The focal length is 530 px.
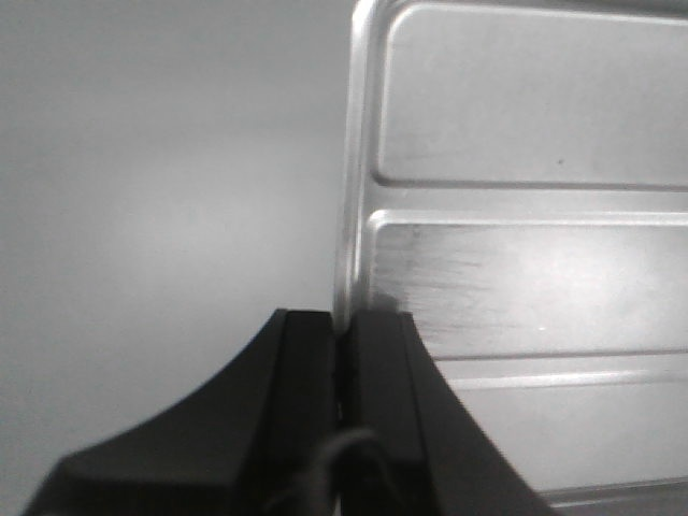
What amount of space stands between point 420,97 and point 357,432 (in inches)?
3.23

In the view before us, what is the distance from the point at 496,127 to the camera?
0.130 meters

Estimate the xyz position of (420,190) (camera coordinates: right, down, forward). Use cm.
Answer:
(2.2, -1.1, 13.1)

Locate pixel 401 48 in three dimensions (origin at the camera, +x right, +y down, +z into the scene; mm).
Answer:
(16, -43, 124)

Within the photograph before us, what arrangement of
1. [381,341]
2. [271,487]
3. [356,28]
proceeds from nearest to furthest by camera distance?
[271,487] < [381,341] < [356,28]

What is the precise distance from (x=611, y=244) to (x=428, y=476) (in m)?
0.103

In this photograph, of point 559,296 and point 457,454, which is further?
point 559,296

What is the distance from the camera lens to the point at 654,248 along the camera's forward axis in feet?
0.470

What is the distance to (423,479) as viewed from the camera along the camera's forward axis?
6.4 cm

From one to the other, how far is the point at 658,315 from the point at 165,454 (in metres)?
0.140

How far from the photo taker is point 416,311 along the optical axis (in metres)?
0.139

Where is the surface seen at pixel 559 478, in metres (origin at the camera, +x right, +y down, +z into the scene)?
(0.067, 0.072, 0.158)

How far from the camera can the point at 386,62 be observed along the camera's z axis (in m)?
0.124

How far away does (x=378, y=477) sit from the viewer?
6.8cm

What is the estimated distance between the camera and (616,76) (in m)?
0.131

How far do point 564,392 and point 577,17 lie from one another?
99 mm

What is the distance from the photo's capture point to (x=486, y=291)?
0.459 feet

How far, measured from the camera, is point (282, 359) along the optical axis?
9.3 centimetres

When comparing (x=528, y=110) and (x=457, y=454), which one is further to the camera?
(x=528, y=110)

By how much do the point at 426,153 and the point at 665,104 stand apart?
0.203 ft

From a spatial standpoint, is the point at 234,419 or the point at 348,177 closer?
the point at 234,419

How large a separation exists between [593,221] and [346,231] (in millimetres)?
65

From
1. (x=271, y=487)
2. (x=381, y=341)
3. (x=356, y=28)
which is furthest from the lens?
(x=356, y=28)
